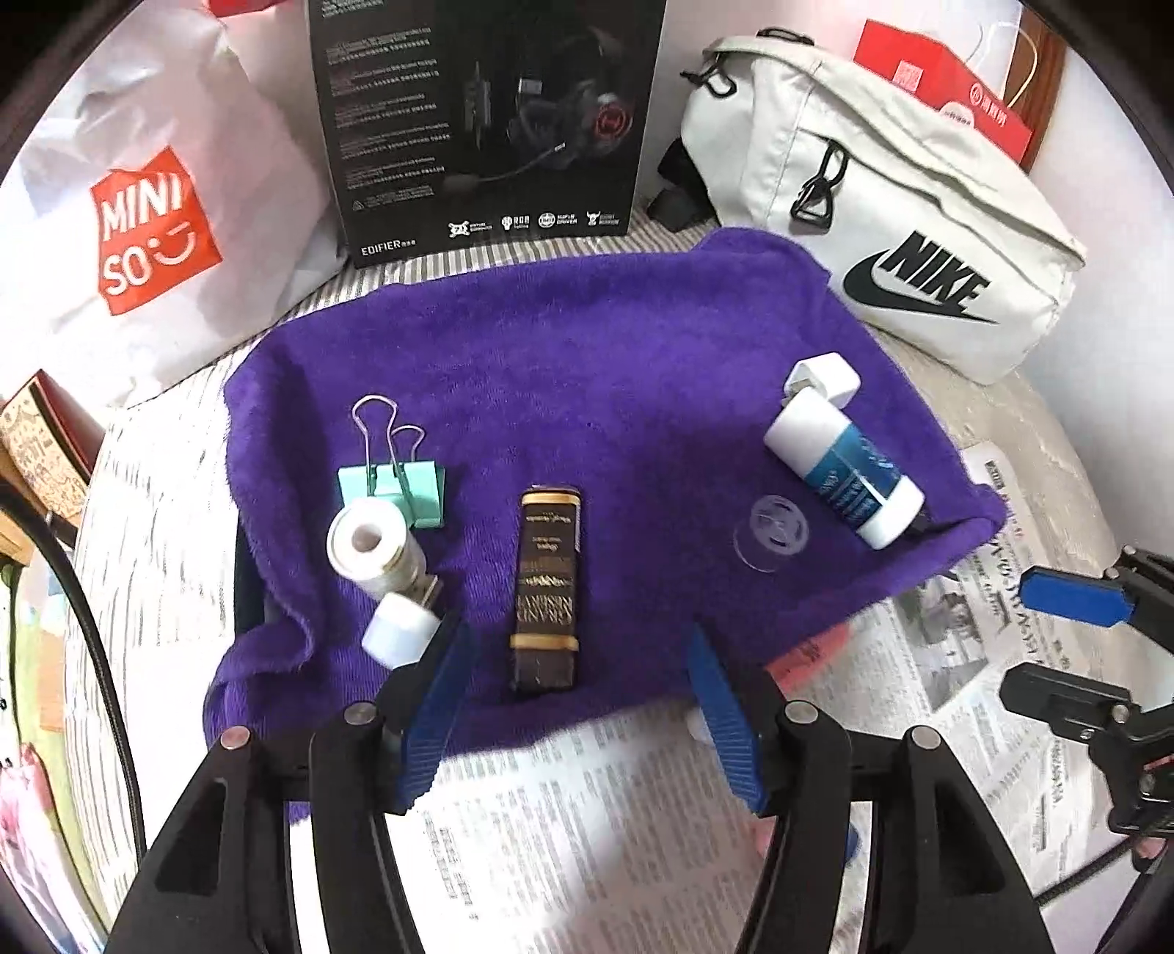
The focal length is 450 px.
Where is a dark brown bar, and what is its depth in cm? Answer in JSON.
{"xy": [547, 591], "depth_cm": 15.4}
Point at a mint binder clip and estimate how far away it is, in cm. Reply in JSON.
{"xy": [400, 489], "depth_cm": 16.4}
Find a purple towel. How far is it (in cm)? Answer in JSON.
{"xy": [588, 346], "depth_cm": 22.8}
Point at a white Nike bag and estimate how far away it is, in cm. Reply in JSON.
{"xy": [896, 221], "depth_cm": 19.7}
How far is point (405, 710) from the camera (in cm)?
7.5
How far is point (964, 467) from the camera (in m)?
0.172
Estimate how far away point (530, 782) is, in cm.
13.6
